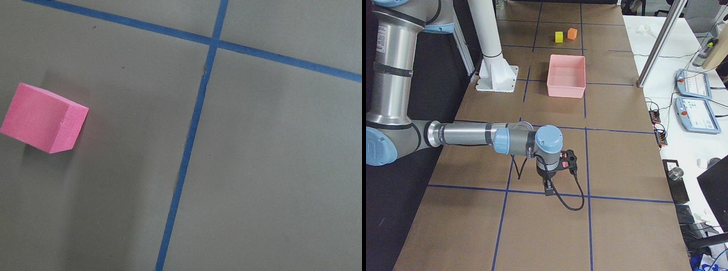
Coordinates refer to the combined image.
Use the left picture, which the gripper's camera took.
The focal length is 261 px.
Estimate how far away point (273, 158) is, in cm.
34.8
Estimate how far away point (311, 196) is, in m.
0.35
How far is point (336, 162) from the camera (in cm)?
34.9
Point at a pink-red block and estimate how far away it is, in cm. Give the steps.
Position in the image: (44, 118)
Opposite edges: (33, 145), (55, 94)
Size in the image = √((55 - 33)² + (145 - 94)²) = 56 px
True size ≈ 6.3 cm
Distance = focal length × true size / size in the image = 261 × 6.3 / 56 = 29.4 cm
